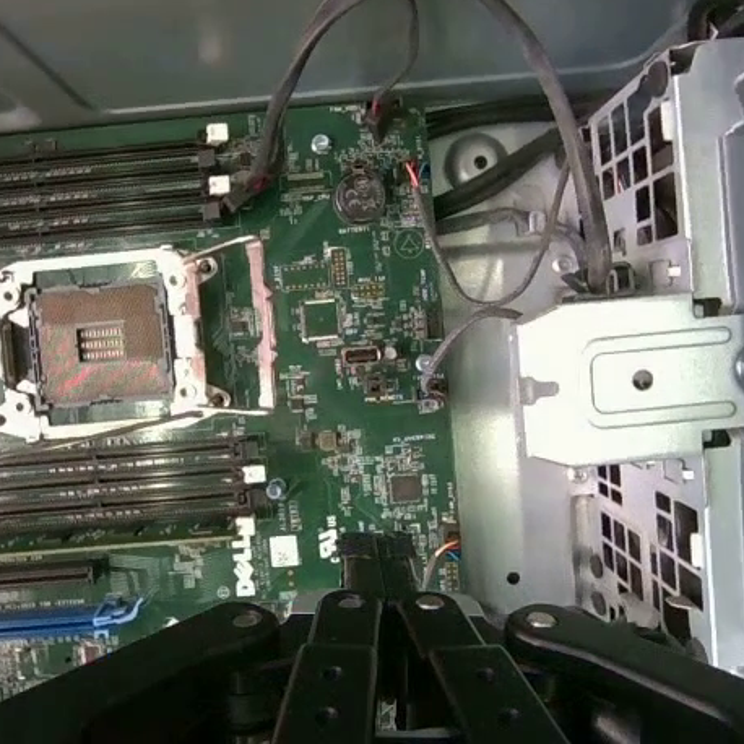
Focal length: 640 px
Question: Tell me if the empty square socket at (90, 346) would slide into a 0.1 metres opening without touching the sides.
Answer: Yes.

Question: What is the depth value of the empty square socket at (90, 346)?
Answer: Approx. 0.269 metres.

